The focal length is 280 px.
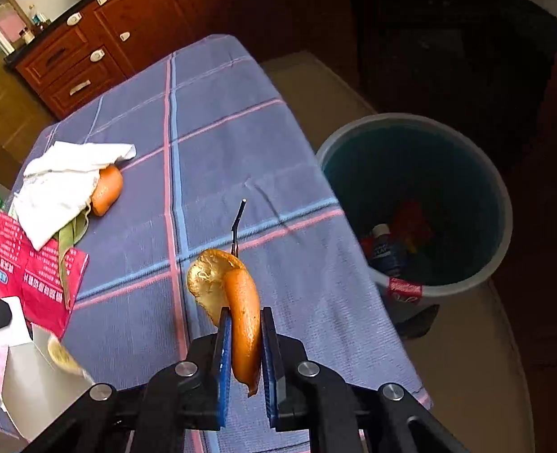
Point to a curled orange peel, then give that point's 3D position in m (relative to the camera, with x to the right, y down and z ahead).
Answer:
(236, 300), at (-0.017, 0.030, 0.110)

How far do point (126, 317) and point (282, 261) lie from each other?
5.24 inches

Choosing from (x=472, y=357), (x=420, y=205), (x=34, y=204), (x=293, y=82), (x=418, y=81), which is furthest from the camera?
(x=293, y=82)

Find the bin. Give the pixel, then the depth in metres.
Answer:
(416, 197), 0.392 metres

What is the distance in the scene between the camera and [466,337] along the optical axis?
0.486 m

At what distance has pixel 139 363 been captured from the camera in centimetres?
16.8

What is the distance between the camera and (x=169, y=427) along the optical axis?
0.161ft

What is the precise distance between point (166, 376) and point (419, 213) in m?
0.432

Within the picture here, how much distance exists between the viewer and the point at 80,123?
433mm

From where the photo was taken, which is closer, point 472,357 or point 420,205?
point 420,205

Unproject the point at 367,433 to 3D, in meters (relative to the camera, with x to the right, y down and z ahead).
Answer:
(0.028, 0.057, 0.060)

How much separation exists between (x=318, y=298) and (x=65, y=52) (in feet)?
4.392

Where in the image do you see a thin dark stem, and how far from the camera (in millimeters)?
(235, 228), 205 millimeters

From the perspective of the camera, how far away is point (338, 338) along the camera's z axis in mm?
155

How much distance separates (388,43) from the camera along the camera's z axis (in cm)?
55.1

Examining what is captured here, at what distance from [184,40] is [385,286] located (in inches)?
47.62

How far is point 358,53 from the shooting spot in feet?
2.398

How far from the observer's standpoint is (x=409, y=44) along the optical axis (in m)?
0.475

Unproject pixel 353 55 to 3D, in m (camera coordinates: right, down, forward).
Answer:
(0.260, -0.560, 0.762)

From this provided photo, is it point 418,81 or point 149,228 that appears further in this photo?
point 418,81
